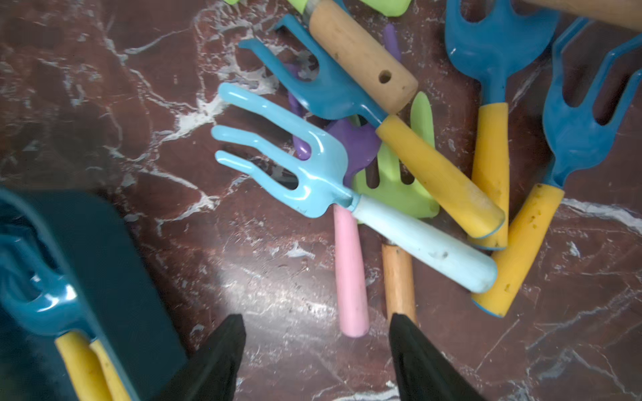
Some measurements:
> How far off is the pink handle at (348, 271) from whoever took this picture? No need to be exact. Write numbers in words.
eighteen centimetres
> Length of the straight line joining the light blue rake at (320, 177) and the pink handle at (348, 271)? No need to be exact. Write numbers in words.
seven centimetres
> Which is closer to where the photo was taken from, the surface at (311, 144) or the surface at (87, 174)?
the surface at (311, 144)
> Let me know the depth of the light blue rake at (320, 177). No need to be exact. Write numbers in words.
seventeen centimetres
> Depth to the surface at (350, 385), please. No need to be exact. Write numbers in words.
twenty-two centimetres
> How far does the surface at (183, 87) lie from the point of view of this shot? No need to be exact. Write numbers in words.
nineteen centimetres
> the depth at the surface at (278, 52)? No need to be exact. Write numbers in words.
eighteen centimetres
> How far is the surface at (259, 53) from where the picture was taken? No need to be exact. Write numbers in words.
fifteen centimetres
